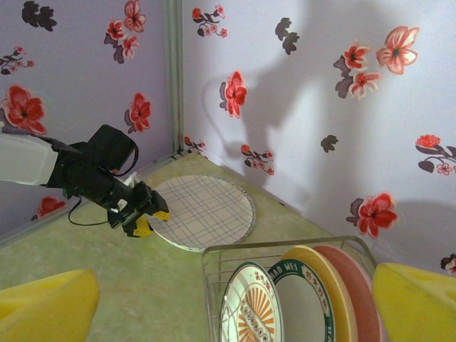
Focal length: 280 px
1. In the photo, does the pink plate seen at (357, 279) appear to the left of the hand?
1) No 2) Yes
1
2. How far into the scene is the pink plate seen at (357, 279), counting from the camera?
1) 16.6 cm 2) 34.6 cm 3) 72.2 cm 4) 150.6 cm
2
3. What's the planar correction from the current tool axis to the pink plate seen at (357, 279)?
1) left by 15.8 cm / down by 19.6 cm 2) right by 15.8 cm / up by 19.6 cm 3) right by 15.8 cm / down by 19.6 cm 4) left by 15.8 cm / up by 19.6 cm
3
